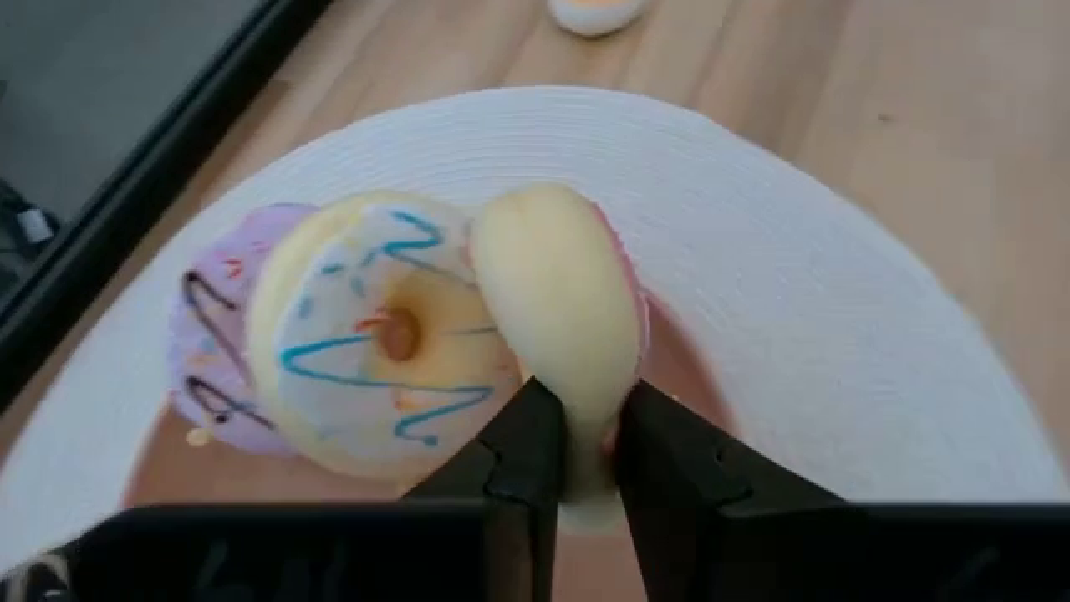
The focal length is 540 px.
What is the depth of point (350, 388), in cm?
13.1
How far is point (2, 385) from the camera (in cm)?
23.3
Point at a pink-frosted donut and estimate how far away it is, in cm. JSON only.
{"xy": [562, 318], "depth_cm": 9.0}
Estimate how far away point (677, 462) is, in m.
0.069
